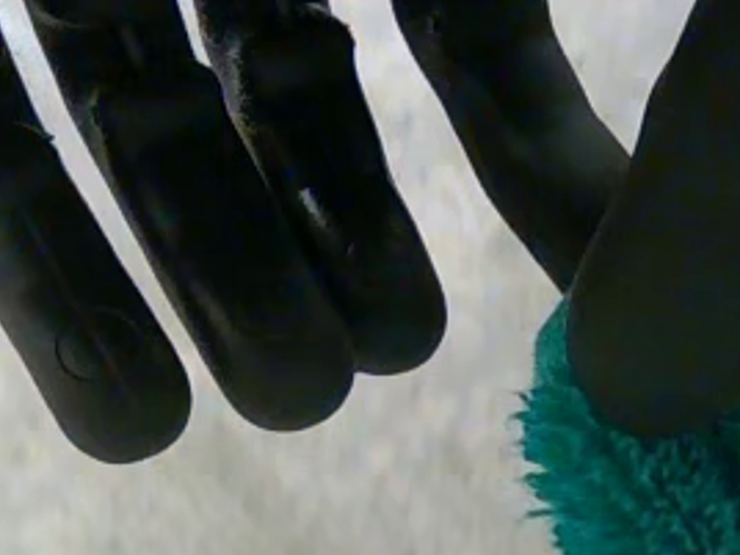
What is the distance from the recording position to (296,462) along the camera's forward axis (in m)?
0.710

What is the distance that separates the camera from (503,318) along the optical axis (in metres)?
0.792

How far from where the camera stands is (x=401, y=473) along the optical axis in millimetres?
721

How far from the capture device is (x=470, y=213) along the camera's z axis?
82.8cm

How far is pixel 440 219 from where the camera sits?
822 mm

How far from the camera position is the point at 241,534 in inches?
26.82
